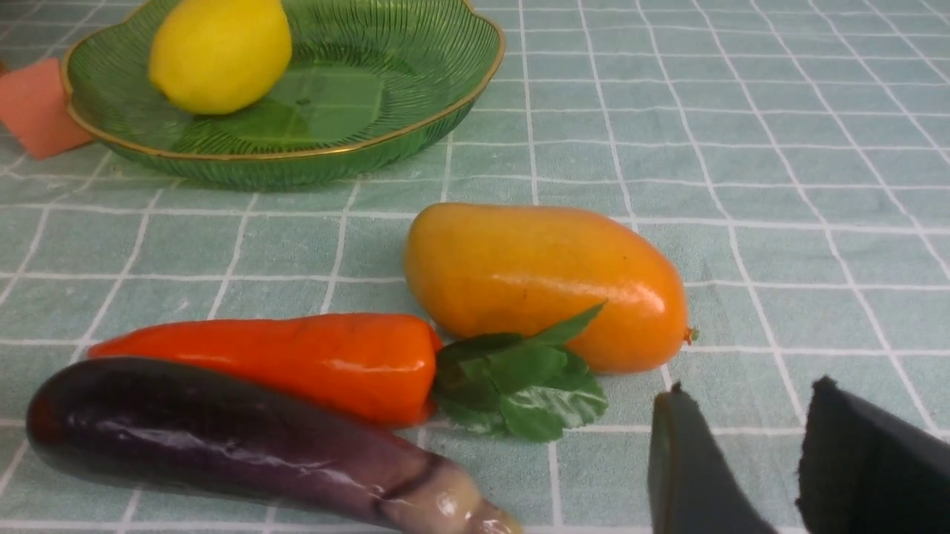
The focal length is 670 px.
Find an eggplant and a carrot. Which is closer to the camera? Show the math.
Eggplant: at (163, 423), depth ≈ 21.0 cm
Carrot: at (351, 360), depth ≈ 23.5 cm
Depths: 21.0 < 23.5
Answer: eggplant
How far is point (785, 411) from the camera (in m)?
0.269
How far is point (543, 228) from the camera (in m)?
0.264
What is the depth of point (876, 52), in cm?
51.0
